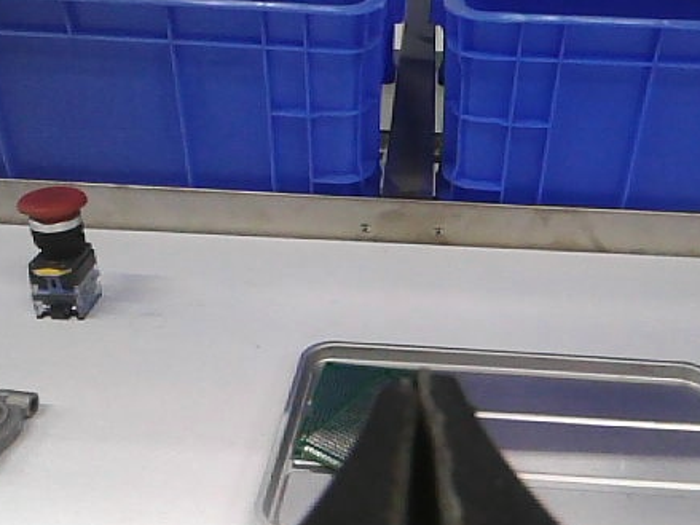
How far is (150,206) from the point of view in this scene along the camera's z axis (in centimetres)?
61.3

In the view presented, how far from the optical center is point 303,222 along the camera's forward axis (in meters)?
0.604

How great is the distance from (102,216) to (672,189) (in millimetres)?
430

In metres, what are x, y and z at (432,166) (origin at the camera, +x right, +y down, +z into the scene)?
(0.067, -0.077, 0.625)

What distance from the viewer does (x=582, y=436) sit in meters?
0.399

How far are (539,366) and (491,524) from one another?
1.273 feet

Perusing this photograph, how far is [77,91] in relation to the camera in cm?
57.6

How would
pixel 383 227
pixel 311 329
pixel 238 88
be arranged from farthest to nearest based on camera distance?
pixel 383 227
pixel 238 88
pixel 311 329

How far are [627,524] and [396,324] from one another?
0.634ft

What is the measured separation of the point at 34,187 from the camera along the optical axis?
0.616 metres

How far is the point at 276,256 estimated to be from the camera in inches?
22.93

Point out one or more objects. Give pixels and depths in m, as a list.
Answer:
- tray (601,458): 0.384 m
- board (334,415): 0.414 m

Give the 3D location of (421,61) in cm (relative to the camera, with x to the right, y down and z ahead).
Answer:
(7.8, -21.9, 84.4)

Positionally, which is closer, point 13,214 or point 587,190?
point 587,190

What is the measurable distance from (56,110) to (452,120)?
0.289 meters

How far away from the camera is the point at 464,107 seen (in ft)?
1.804

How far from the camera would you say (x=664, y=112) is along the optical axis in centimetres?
52.9

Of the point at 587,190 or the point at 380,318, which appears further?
the point at 587,190
